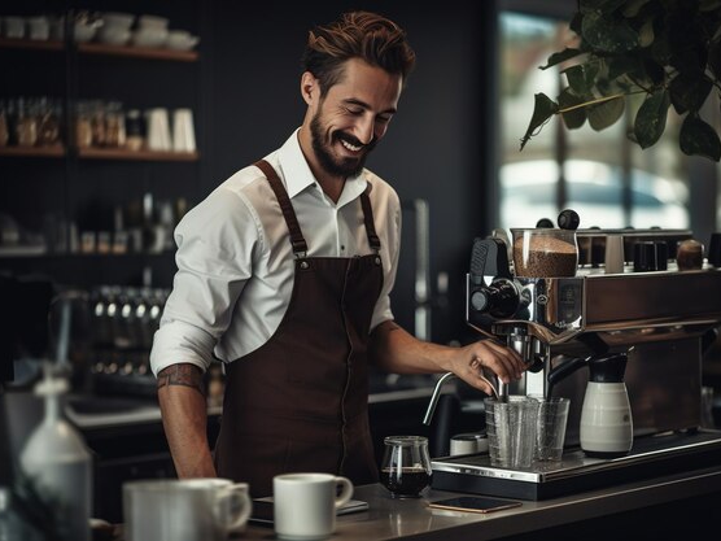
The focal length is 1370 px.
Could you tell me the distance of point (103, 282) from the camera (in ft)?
17.9

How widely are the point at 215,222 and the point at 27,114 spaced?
2.46 m

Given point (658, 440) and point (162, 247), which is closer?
point (658, 440)

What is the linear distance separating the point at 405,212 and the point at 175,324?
409 cm

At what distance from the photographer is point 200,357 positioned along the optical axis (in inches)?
109

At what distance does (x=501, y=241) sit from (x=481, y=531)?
2.27 feet

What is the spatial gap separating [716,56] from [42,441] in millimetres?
1868

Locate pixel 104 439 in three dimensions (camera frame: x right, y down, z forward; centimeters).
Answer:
(-85, 56, 458)

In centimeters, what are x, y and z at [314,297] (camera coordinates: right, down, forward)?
(-10, 6, 300)

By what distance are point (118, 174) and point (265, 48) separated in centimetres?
100

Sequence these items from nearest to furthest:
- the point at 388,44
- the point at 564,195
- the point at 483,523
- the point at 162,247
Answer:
the point at 483,523, the point at 388,44, the point at 162,247, the point at 564,195

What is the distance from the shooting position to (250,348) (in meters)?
2.97

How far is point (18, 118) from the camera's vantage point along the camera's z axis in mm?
5054

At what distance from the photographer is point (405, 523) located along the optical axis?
239 centimetres

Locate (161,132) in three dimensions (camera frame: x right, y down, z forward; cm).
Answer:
(-79, -55, 547)

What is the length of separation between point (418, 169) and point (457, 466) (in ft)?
13.9

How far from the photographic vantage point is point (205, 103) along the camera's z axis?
570cm

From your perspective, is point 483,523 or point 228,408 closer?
point 483,523

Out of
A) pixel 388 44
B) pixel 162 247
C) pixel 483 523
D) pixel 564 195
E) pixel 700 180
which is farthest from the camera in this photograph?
pixel 700 180

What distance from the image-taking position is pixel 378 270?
10.4 ft

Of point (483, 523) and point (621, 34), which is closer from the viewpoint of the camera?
point (483, 523)

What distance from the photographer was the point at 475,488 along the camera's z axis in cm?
272

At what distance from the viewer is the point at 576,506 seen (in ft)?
8.60
